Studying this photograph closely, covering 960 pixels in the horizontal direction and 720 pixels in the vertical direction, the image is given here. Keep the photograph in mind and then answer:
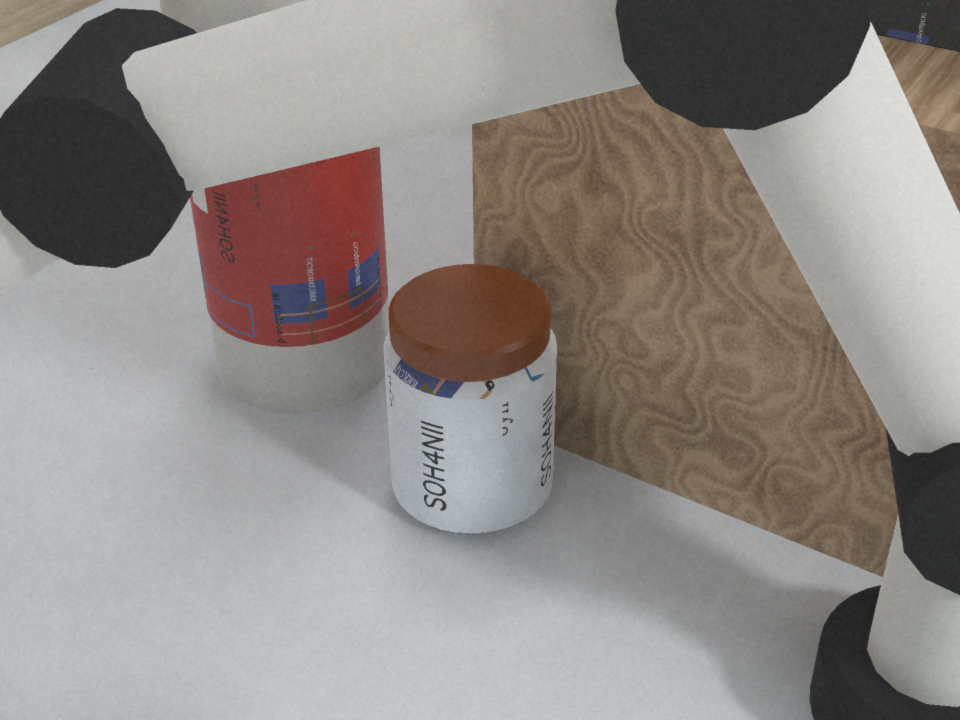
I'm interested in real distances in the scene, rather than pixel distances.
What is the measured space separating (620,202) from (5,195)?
236 mm

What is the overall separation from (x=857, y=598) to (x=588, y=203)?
18.5 cm

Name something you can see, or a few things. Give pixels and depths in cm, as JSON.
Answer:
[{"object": "jar", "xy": [471, 397], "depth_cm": 54.4}]

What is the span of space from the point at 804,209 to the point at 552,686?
9.31 inches

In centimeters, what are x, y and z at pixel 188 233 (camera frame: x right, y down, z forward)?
(-16.7, -7.3, 79.4)

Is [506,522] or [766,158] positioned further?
[506,522]

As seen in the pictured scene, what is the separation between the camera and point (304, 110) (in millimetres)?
392

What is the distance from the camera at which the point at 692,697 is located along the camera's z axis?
525mm

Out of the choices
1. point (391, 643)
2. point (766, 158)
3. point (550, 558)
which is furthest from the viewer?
point (550, 558)

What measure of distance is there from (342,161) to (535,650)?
0.725 feet

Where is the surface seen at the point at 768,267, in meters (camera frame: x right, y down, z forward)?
(0.109, -0.035, 0.525)

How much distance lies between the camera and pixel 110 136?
409 mm

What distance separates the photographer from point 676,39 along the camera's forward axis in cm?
33.6

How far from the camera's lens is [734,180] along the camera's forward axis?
51.3cm

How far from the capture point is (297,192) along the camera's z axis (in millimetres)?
591

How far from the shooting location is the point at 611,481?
622 millimetres

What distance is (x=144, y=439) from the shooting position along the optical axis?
0.649 metres
